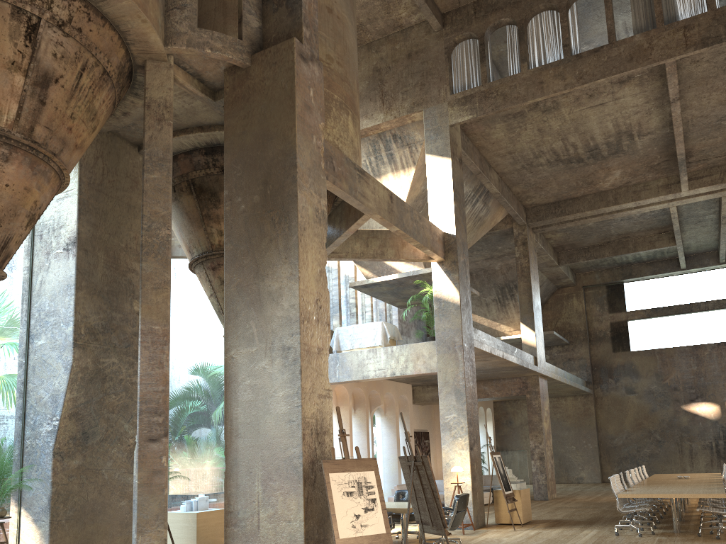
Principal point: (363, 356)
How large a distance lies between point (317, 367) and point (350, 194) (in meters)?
4.08

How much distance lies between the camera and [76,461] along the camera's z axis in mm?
8554

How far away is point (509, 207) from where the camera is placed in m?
18.9

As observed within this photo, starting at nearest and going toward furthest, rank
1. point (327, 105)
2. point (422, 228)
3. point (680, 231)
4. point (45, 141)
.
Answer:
1. point (45, 141)
2. point (327, 105)
3. point (422, 228)
4. point (680, 231)

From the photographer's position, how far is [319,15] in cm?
1010

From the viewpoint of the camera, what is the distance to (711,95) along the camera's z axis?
46.5 ft

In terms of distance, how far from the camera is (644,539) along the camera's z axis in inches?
413

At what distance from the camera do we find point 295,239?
6.98 metres

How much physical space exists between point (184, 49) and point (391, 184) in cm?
901

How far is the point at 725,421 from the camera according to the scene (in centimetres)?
2511

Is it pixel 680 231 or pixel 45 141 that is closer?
pixel 45 141

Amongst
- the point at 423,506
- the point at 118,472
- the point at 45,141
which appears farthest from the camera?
the point at 118,472

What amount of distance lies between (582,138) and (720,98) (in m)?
3.08

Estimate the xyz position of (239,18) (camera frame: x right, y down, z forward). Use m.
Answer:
(-1.53, -4.20, 7.72)

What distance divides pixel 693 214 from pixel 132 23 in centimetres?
2023

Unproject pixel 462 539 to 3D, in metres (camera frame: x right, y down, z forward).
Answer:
(1.80, 3.31, 11.26)

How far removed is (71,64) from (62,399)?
4142 mm

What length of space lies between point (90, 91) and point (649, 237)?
71.1ft

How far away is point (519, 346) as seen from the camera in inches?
1104

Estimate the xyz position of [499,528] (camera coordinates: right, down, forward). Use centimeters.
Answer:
(276, 349, 1260)

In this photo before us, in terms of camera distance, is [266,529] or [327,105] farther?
[327,105]

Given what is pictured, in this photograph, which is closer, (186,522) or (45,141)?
(45,141)

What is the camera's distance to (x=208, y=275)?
10.3 metres
